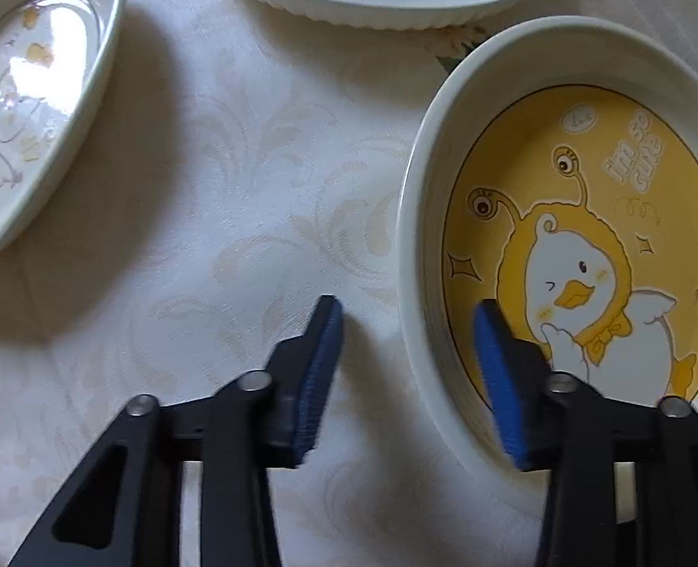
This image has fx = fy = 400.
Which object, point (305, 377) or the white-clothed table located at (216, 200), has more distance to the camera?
The white-clothed table located at (216, 200)
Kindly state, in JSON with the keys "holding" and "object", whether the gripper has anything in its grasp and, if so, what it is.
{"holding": false, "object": null}
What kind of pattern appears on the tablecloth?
Pale, swirling leaf-like scrolls
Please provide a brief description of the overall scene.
A two-fingered black gripper with blue pads is positioned above a table covered with a pale patterned cloth. To the right is an oval dish with a yellow interior showing a cartoon duck, and parts of two other light-coloured dishes are visible at the top and upper left.
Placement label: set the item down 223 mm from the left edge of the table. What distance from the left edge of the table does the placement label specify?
223 mm
